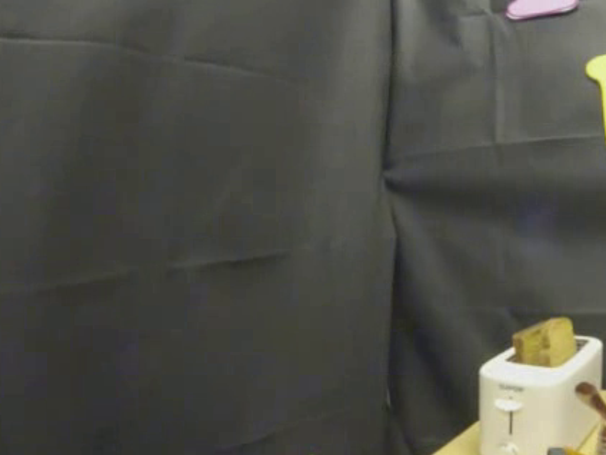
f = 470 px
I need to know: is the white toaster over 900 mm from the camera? no
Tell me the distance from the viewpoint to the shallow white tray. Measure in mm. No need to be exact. The camera can't see the shallow white tray from here.
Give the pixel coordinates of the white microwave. I don't see a white microwave.
